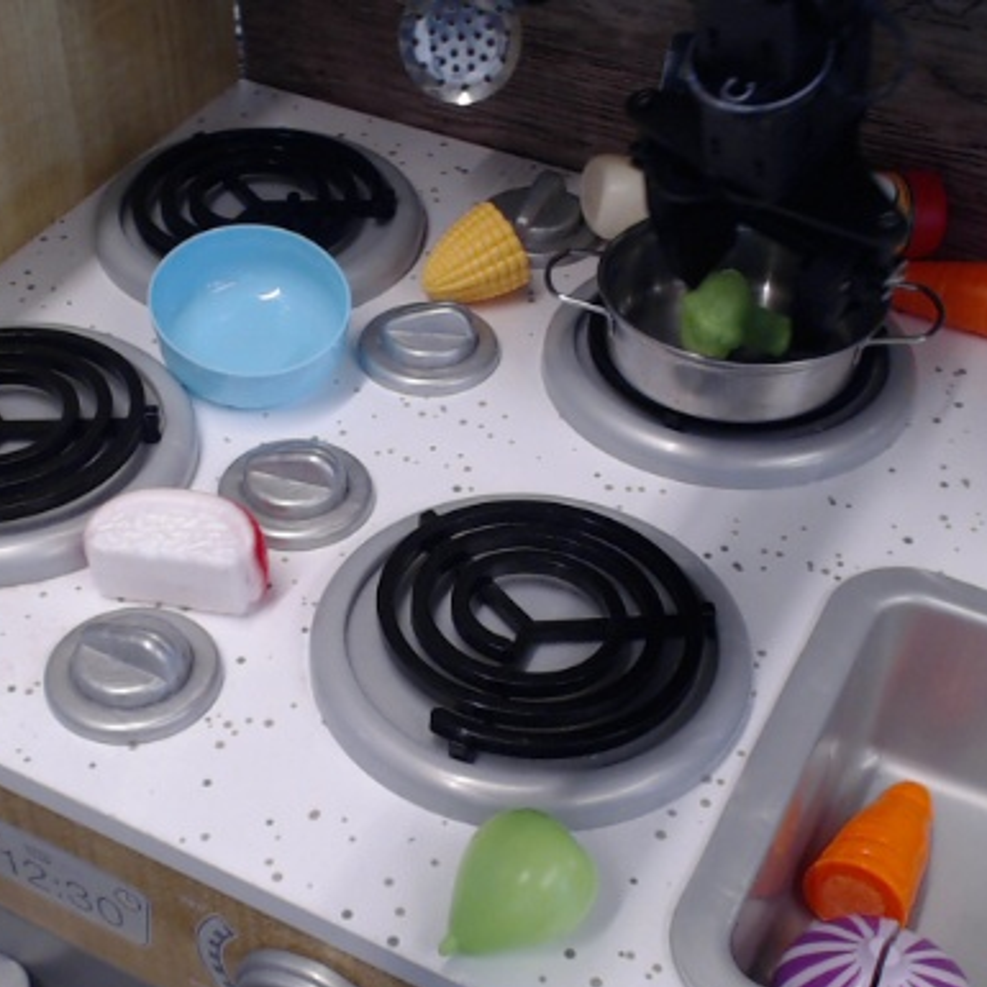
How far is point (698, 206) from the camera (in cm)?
52.5
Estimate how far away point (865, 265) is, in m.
0.486
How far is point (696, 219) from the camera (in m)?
0.529
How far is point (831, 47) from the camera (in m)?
0.429
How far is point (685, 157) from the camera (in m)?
0.496
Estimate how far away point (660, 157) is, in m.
0.514
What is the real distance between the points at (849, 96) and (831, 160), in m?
0.021
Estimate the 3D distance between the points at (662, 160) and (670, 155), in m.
0.004
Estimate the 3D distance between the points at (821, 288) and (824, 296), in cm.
0.3
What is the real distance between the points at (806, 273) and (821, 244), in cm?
1.2
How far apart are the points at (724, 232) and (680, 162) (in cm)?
5.0
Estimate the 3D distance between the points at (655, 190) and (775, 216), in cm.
4.1
